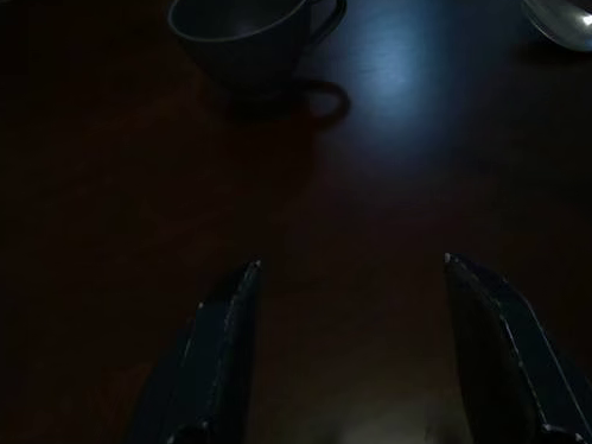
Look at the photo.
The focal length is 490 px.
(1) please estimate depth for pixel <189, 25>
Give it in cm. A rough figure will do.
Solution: 33
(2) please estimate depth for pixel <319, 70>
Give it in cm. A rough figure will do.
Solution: 35
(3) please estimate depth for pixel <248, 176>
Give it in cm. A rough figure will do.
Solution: 30
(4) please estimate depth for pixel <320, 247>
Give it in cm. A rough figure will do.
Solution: 25
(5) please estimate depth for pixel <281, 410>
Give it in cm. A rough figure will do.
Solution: 20
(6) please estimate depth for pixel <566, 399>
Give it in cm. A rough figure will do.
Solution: 7
